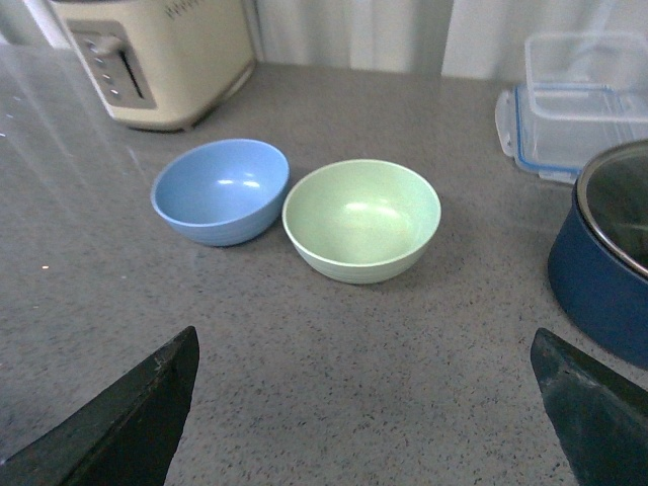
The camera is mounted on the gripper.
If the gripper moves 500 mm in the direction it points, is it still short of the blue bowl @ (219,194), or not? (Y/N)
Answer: N.
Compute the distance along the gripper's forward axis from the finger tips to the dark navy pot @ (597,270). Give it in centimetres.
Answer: 14.6
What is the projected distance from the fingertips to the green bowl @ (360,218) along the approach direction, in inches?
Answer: 11.2
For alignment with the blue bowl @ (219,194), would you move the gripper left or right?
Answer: left
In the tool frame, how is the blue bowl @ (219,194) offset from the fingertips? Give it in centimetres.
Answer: left by 12.3; down by 9.9; forward by 33.0
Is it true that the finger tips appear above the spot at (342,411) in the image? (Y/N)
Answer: Y.
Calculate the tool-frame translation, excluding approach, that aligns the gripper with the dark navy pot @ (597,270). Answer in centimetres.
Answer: right by 17.2; down by 7.6
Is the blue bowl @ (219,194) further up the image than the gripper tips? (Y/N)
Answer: Y.
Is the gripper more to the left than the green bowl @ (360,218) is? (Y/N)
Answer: Y.
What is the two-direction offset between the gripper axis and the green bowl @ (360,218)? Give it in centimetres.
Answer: right by 2.7; down by 10.5
